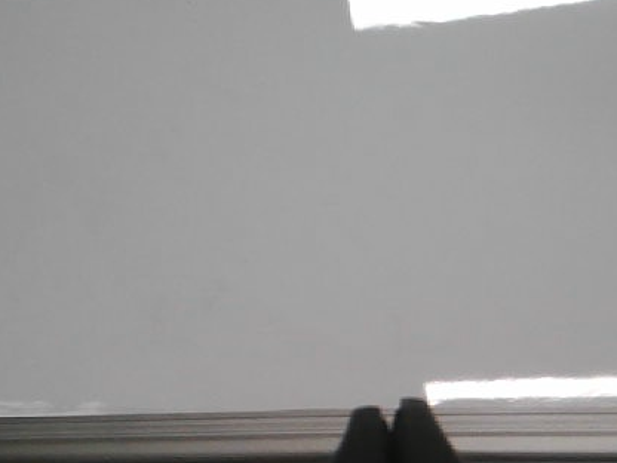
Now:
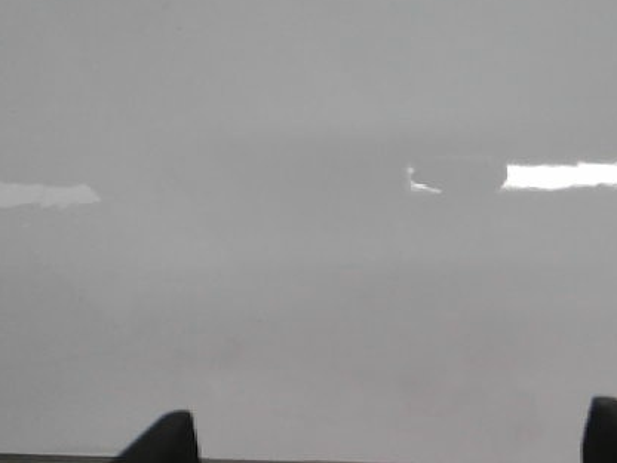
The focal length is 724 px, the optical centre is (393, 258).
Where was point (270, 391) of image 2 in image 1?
[254, 333]
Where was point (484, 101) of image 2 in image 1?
[466, 42]
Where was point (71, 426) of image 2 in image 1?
[42, 383]
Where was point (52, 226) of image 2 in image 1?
[54, 177]
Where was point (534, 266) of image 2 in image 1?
[522, 190]
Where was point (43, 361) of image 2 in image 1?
[24, 313]
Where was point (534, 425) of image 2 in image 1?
[533, 358]
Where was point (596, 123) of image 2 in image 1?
[572, 55]
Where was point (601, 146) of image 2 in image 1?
[578, 74]
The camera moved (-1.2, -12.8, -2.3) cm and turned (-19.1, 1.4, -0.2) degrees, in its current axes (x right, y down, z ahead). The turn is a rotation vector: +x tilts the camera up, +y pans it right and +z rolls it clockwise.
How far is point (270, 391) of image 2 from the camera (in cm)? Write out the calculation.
Match in image 1: (254, 333)
Lens distortion: small
With the camera's turn undone = (254, 333) rotated by (19.1, -1.4, 0.2) degrees = (232, 88)
Disparity in y = 88 - 391 = -303 px
Pixels from centre = 88 - 258 = -170 px
Depth = (focal length × move down - pixels from centre × move ahead) / disparity = (724 × (-12.8) - (-170) × (-2.3)) / (-303) = (-9267.2 - 391) / (-303) = -9658.2 / (-303) = 31.9 cm
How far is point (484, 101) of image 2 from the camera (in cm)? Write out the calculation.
Match in image 1: (466, 42)
Lens distortion: small
With the camera's turn undone = (466, 42) rotated by (19.1, -1.4, 0.2) degrees = (461, -261)
Disparity in y = -261 - 101 = -362 px
Pixels from centre = -261 - 258 = -519 px
Depth = (focal length × move down - pixels from centre × move ahead) / disparity = (724 × (-12.8) - (-519) × (-2.3)) / (-362) = (-9267.2 - 1193.7) / (-362) = -10460.9 / (-362) = 28.9 cm
